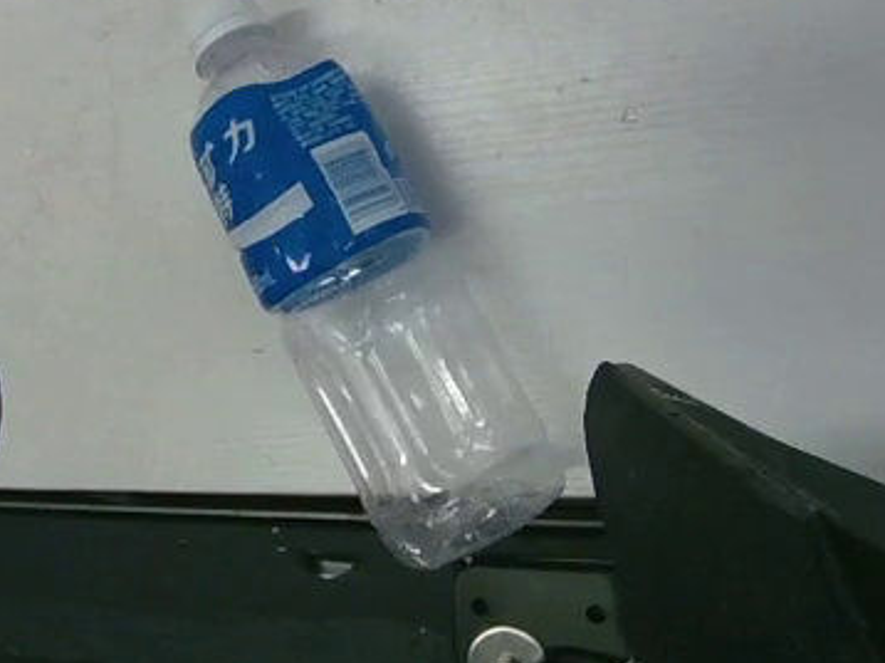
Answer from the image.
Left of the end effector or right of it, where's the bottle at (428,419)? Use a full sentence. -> Aligning the TCP with the bottle at (428,419) requires a shift to the right.
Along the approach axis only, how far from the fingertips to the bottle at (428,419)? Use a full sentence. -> The bottle at (428,419) lies ahead of the gripper tips, along the gripper axis, by 9 centimetres.
